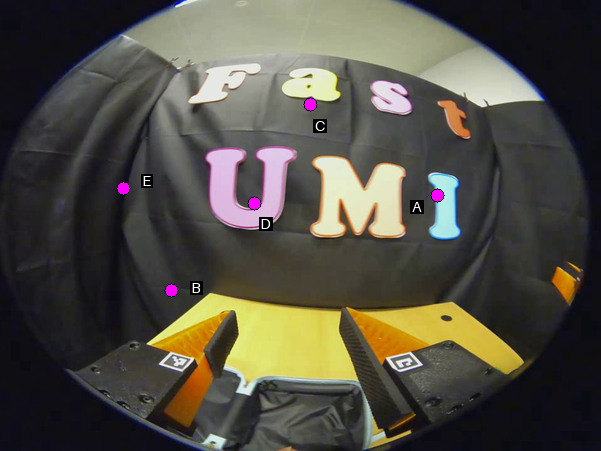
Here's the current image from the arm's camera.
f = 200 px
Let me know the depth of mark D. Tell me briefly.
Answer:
Around 633 millimetres.
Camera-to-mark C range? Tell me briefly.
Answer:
About 578 millimetres.
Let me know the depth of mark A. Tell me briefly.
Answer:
Looks like 608 millimetres.
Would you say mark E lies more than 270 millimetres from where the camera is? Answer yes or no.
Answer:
Yes.
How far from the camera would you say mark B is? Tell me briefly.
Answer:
I'd say 669 millimetres.
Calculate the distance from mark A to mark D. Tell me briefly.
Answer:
It comes to 657 millimetres.
